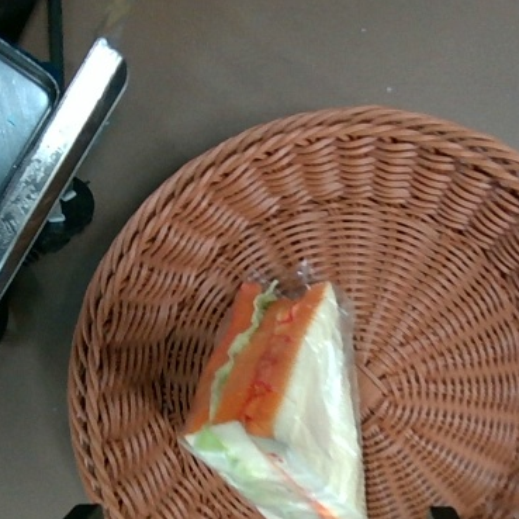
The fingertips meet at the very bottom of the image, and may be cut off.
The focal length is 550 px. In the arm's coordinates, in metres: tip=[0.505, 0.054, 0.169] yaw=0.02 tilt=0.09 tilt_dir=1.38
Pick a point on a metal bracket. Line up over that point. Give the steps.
Metal bracket: at (26, 210)
Where the gripper would land: (276, 467)
Gap right in the image ≈ -0.110 m
Gap up in the image ≈ 0.105 m
Image right, in the arm's axes = (cos(yaw), sin(yaw)) = (cos(0.02), sin(0.02)) = (1.000, 0.020)
Image up, in the arm's axes = (-sin(yaw), cos(yaw)) = (-0.020, 1.000)
Move = gap right · image right + gap up · image up = -0.110 · (1.000, 0.020) + 0.105 · (-0.020, 1.000) = (-0.112, 0.103) m
Target = tip + move = (0.505, 0.054) + (-0.112, 0.103) = (0.393, 0.157) m
Distance to move = √((-0.112)² + 0.103²) = 0.152 m
Lined up to begin with (within 0.02 m)? 0.152 ≥ 0.02, so no
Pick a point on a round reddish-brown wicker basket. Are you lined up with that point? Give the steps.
Round reddish-brown wicker basket: at (488, 279)
Where the gripper would land: (276, 467)
Gap right in the image ≈ 0.118 m
Gap up in the image ≈ 0.076 m
Image right, in the arm's axes = (cos(yaw), sin(yaw)) = (cos(0.02), sin(0.02)) = (1.000, 0.020)
Image up, in the arm's axes = (-sin(yaw), cos(yaw)) = (-0.020, 1.000)
Move = gap right · image right + gap up · image up = 0.118 · (1.000, 0.020) + 0.076 · (-0.020, 1.000) = (0.116, 0.078) m
Target = tip + move = (0.505, 0.054) + (0.116, 0.078) = (0.621, 0.132) m
Distance to move = √(0.116² + 0.078²) = 0.140 m
Lined up (within 0.02 m)? 0.140 ≥ 0.02, so no
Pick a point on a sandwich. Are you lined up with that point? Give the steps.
Sandwich: at (280, 412)
Where the gripper would land: (276, 467)
Gap right in the image ≈ 0.001 m
Gap up in the image ≈ 0.023 m
Image right, in the arm's axes = (cos(yaw), sin(yaw)) = (cos(0.02), sin(0.02)) = (1.000, 0.020)
Image up, in the arm's axes = (-sin(yaw), cos(yaw)) = (-0.020, 1.000)
Move = gap right · image right + gap up · image up = 0.001 · (1.000, 0.020) + 0.023 · (-0.020, 1.000) = (0.001, 0.023) m
Target = tip + move = (0.505, 0.054) + (0.001, 0.023) = (0.506, 0.077) m
Distance to move = √(0.001² + 0.023²) = 0.023 m
Lined up (within 0.02 m)? 0.023 ≥ 0.02, so no
